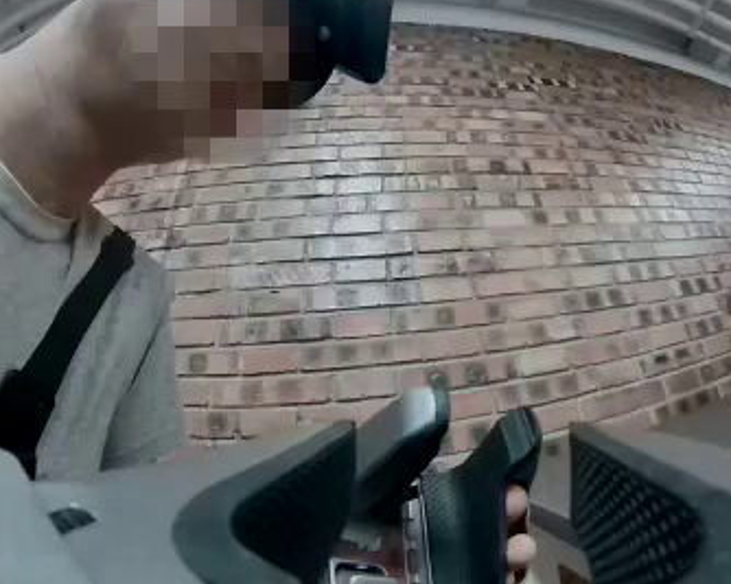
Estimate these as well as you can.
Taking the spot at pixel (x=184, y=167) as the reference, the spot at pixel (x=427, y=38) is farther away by 21.5 cm.
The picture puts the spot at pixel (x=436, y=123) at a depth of 82.6 cm.
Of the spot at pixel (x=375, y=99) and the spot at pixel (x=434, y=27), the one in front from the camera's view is the spot at pixel (x=375, y=99).
